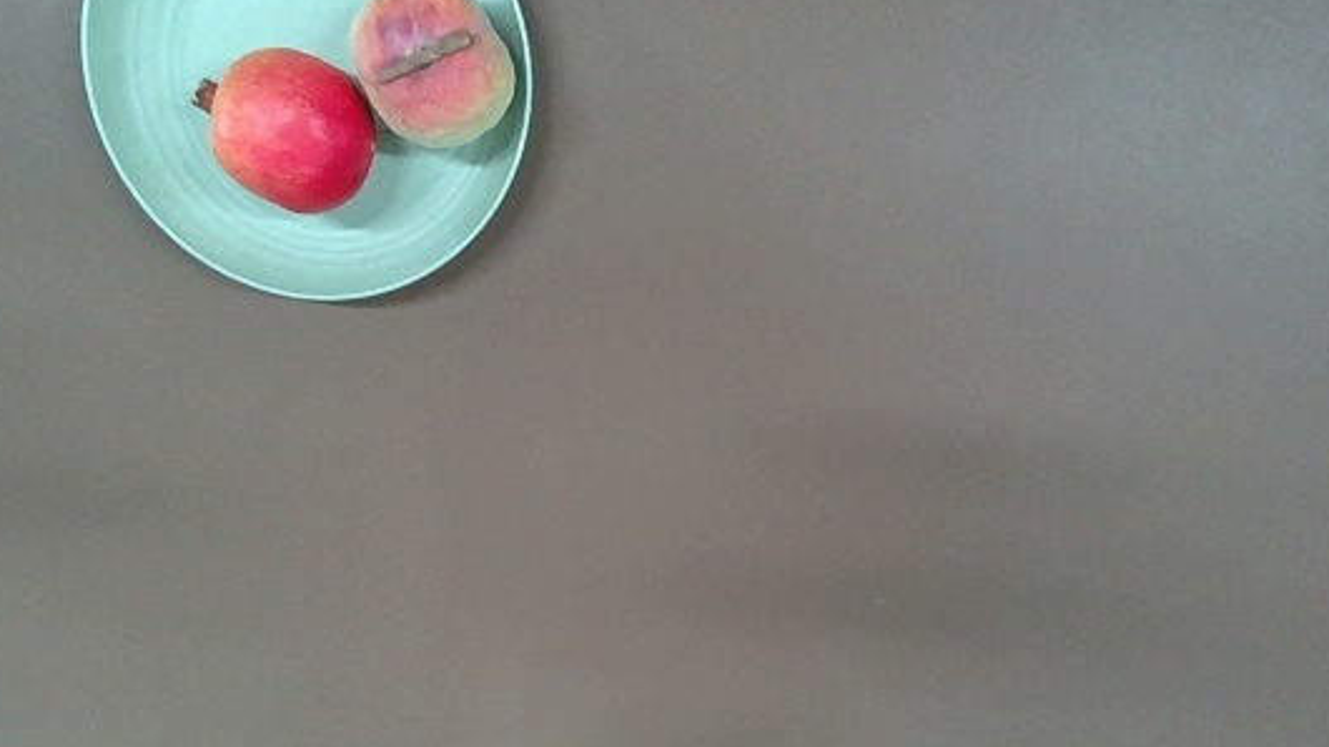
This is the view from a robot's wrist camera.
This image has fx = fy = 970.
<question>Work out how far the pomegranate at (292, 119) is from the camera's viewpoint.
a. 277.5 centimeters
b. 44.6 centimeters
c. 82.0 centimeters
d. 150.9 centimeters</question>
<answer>b.</answer>
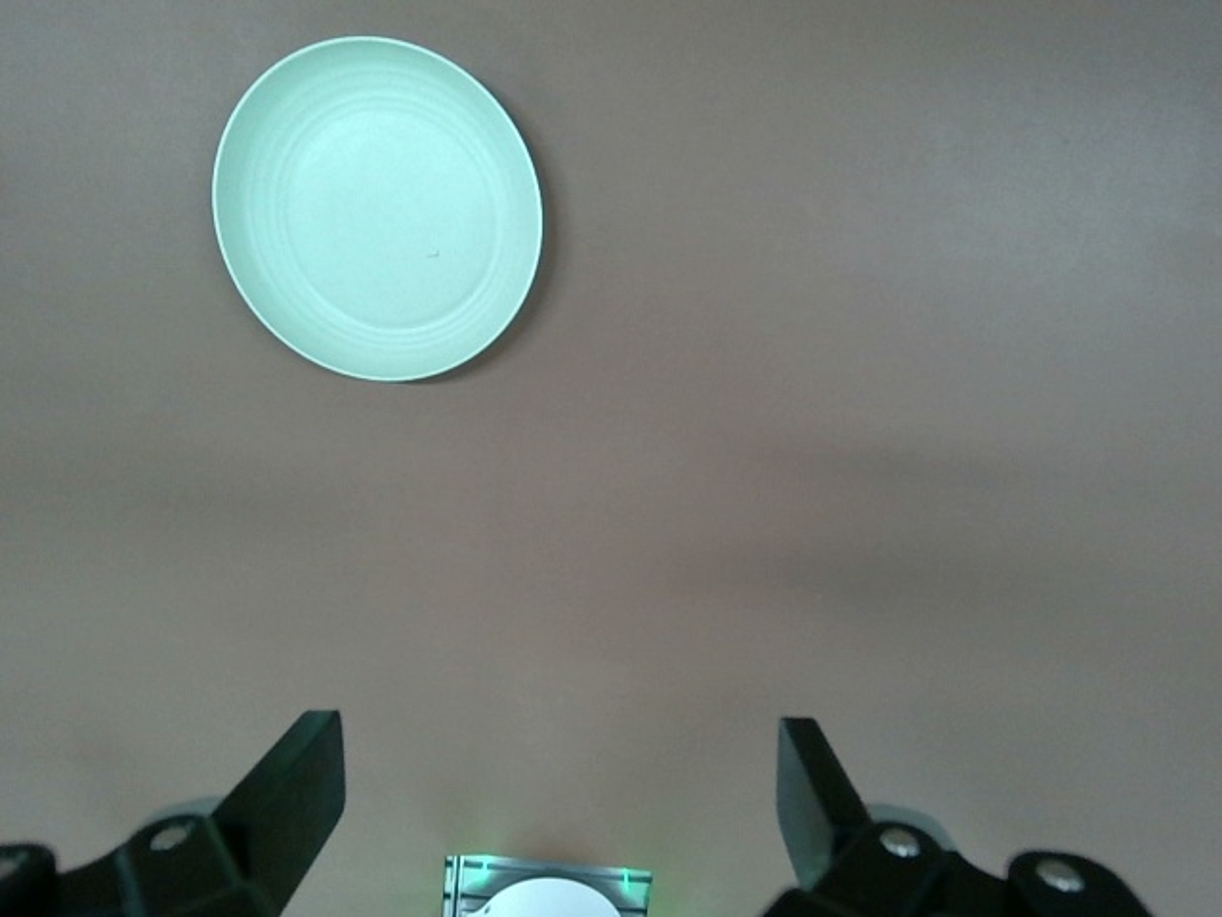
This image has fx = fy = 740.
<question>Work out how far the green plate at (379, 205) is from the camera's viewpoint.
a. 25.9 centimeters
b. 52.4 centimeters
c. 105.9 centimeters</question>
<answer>b.</answer>
